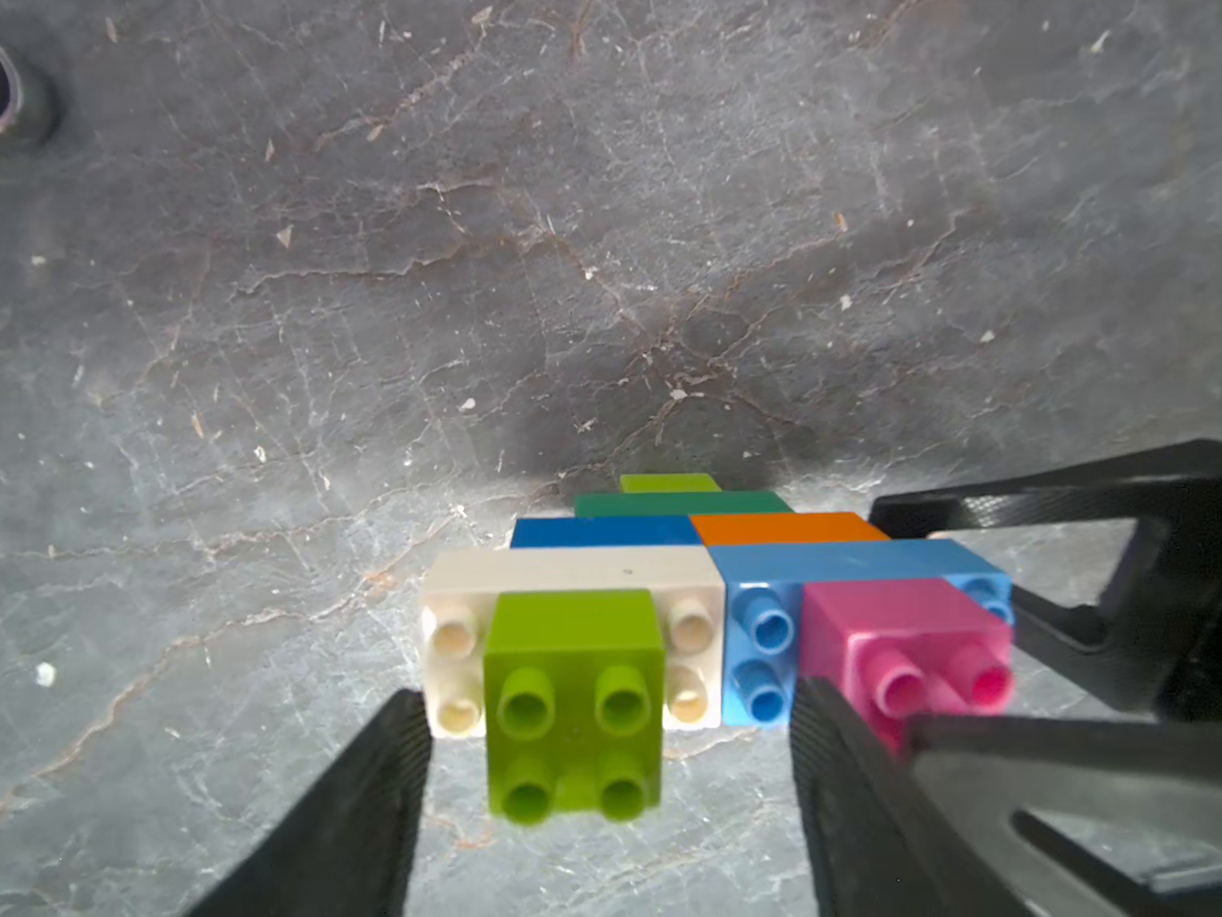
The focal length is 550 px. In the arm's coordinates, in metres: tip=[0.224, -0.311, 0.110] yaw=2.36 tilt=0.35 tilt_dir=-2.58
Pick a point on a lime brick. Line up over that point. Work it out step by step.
Lime brick: at (574, 647)
Where the gripper would land: (602, 723)
Gap right in the picture ~ -0.005 m
Gap up in the picture ~ 0.013 m
Picture right, in the arm's axes = (cos(yaw), sin(yaw)) = (cos(2.36), sin(2.36)) = (-0.710, 0.704)
Picture up, in the arm's axes = (-sin(yaw), cos(yaw)) = (-0.704, -0.710)
Move = gap right * picture right + gap up * picture up = -0.005 * (-0.710, 0.704) + 0.013 * (-0.704, -0.710) = (-0.006, -0.013) m
New position = tip + move = (0.224, -0.311) + (-0.006, -0.013) = (0.218, -0.324) m
Length of the move = sqrt((-0.006)**2 + (-0.013)**2) = 0.014 m
Lined up already (within 0.02 m)? 0.014 < 0.02, so yes
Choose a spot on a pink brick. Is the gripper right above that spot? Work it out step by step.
Pink brick: at (905, 644)
Where the gripper would land: (602, 723)
Gap right in the picture ~ 0.057 m
Gap up in the picture ~ 0.010 m
Picture right, in the arm's axes = (cos(yaw), sin(yaw)) = (cos(2.36), sin(2.36)) = (-0.710, 0.704)
Picture up, in the arm's axes = (-sin(yaw), cos(yaw)) = (-0.704, -0.710)
Move = gap right * picture right + gap up * picture up = 0.057 * (-0.710, 0.704) + 0.010 * (-0.704, -0.710) = (-0.048, 0.033) m
New position = tip + move = (0.224, -0.311) + (-0.048, 0.033) = (0.176, -0.278) m
Length of the move = sqrt((-0.048)**2 + 0.033**2) = 0.058 m
Lined up (within 0.02 m)? 0.058 >= 0.02, so no
